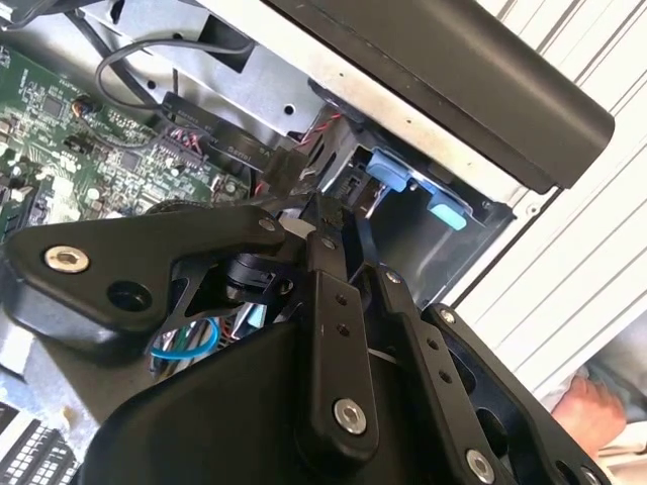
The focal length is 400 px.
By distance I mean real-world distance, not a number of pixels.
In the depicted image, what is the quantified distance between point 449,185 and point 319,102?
0.08m

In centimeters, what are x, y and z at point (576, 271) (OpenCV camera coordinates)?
(23.6, 2.7, 36.8)

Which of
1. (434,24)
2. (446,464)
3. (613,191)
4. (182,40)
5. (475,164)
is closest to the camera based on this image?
(446,464)

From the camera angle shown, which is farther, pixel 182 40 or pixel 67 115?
pixel 67 115

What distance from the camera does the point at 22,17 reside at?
14.1 centimetres

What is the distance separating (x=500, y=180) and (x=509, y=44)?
46mm

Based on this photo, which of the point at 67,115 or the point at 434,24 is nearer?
the point at 434,24

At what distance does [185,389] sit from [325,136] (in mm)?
166

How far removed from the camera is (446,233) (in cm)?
20.6

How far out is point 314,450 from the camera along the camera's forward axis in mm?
60

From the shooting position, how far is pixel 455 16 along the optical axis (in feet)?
0.41

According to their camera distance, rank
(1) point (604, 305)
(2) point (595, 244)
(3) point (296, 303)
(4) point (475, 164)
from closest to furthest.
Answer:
(3) point (296, 303)
(4) point (475, 164)
(2) point (595, 244)
(1) point (604, 305)

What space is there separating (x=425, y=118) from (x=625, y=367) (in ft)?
2.42

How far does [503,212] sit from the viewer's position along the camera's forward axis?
0.530 ft

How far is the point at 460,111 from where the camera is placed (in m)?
0.14

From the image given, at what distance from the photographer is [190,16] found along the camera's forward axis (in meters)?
0.18

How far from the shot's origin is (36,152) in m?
0.28

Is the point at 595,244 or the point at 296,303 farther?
the point at 595,244

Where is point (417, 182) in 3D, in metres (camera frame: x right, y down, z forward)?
(0.042, -0.027, 0.178)

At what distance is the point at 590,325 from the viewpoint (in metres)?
0.40

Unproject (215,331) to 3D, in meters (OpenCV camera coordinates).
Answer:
(-0.069, 0.058, 0.256)

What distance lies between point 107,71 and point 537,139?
0.902 feet

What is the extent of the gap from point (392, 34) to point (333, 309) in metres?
0.09
